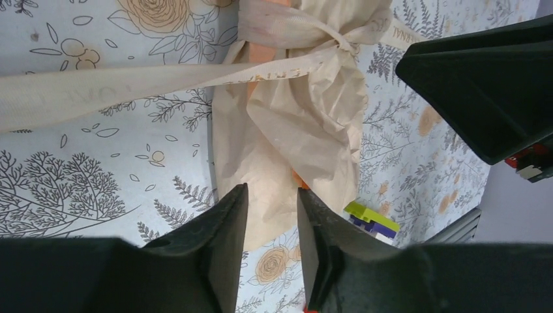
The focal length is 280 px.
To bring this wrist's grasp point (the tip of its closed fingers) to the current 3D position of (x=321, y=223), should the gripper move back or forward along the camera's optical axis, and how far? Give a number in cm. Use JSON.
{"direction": "back", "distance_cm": 5.7}

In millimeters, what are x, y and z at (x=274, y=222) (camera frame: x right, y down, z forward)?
(-3, 49, 218)

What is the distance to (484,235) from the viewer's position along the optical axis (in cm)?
70.9

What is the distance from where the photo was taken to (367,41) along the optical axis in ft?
0.643

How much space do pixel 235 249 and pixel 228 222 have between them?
0.074 feet

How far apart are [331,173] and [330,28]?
95 millimetres

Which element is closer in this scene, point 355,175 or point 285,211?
point 285,211

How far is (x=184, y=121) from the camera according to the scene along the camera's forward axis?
18.4 cm

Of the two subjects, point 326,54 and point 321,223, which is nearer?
point 321,223

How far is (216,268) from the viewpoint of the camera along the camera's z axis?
8.0 centimetres

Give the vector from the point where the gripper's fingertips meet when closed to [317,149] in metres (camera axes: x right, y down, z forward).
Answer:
(0.030, -0.026, 0.043)

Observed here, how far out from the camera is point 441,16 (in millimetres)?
339

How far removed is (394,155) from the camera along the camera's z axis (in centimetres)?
36.3

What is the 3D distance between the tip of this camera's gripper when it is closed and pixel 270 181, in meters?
0.052

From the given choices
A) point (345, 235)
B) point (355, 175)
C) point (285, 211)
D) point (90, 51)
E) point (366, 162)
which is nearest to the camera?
point (345, 235)

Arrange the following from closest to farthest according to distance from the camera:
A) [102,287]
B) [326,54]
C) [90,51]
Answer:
[102,287], [90,51], [326,54]

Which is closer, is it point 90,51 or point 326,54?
point 90,51

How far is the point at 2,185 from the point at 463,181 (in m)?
0.666

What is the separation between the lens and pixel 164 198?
19.0 centimetres

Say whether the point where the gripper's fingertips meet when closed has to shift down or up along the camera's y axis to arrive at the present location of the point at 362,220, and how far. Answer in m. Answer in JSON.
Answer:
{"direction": "down", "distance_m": 0.052}

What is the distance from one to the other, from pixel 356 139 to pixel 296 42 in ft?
0.340

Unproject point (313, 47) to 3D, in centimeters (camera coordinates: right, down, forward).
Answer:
(2.2, -6.9, 17.3)

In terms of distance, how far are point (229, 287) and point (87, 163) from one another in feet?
0.373

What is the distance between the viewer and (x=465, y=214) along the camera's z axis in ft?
2.105

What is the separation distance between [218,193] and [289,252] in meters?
0.120

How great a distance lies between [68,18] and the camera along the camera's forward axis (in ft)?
0.442

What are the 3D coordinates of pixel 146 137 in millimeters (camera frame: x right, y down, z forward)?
(-81, -13, 172)
